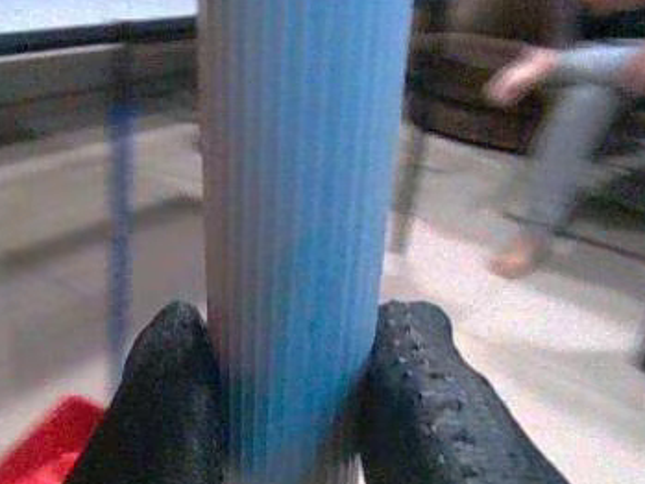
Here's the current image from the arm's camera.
1. What distance separates pixel (420, 459) from the camera? Report lengths in inches. A rough figure will do. Use a full sentence.
Pixel (420, 459) lies at roughly 3 in from the camera.
2. Estimate how far from the lens pixel (180, 350) is. Report lengths in inches. A rough figure will do. Use a full sentence.
From where the picture was taken, pixel (180, 350) is about 3 in away.
3. distance from camera to pixel (291, 292)? Report lengths in inches. A rough figure will do. Use a full sentence.
From the viewpoint of this photo, pixel (291, 292) is 3 in away.
4. What's the 3D distance pixel (363, 327) to pixel (163, 392)? Report lengths in inches. A rough figure will do. Use a full sentence.
The 3D distance between pixel (363, 327) and pixel (163, 392) comes to 1 in.
5. Tell me how far into the scene pixel (363, 327) sits, measured from the camera. Report lengths in inches. A rough figure will do. Use a full sentence.
Seen from the camera, pixel (363, 327) lies at a depth of 3 in.
6. How long would a straight line from pixel (202, 385) to pixel (420, 459) be? Report lengths in inches. A rough figure will do. Use a full sentence.
A straight line from pixel (202, 385) to pixel (420, 459) would be 1 in long.
7. How far from the camera would you say pixel (85, 481) is? Report lengths in inches. A rough figure will do. Use a full sentence.
The camera sees pixel (85, 481) at a depth of 3 in.
